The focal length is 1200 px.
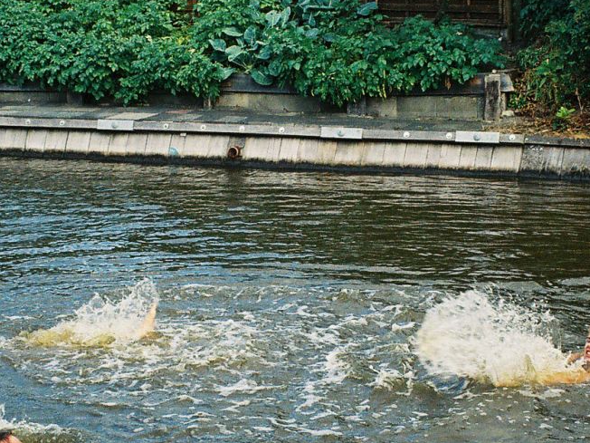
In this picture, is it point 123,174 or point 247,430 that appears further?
point 123,174

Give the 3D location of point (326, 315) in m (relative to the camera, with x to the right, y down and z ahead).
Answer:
(0.27, 0.81, 10.38)

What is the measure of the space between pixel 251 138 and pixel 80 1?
577cm

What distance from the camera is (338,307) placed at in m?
10.6

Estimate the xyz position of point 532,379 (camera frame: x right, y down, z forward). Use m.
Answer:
(1.72, 1.14, 8.72)

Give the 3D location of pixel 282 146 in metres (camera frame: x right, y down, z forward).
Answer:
(-0.19, -1.19, 19.08)

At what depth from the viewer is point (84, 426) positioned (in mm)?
7897

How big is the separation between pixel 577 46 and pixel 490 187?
10.3 ft

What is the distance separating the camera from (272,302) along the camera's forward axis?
10.8 meters

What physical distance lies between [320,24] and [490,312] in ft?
38.9

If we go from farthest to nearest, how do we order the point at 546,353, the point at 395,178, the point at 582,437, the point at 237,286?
the point at 395,178 > the point at 237,286 > the point at 546,353 > the point at 582,437

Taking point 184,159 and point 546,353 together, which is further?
point 184,159

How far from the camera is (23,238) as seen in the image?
45.2ft

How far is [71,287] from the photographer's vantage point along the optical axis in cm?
1151

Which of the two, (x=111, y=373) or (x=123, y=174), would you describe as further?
(x=123, y=174)

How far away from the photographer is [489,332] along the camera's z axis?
9.50 m

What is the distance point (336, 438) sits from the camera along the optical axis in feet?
25.1

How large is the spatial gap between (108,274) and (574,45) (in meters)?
9.62

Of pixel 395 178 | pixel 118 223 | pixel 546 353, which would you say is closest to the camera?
pixel 546 353

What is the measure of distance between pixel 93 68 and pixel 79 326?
12309mm

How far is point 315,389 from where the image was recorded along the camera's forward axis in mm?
8575

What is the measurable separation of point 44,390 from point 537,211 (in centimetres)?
819

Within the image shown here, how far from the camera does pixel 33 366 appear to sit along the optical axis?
9222mm
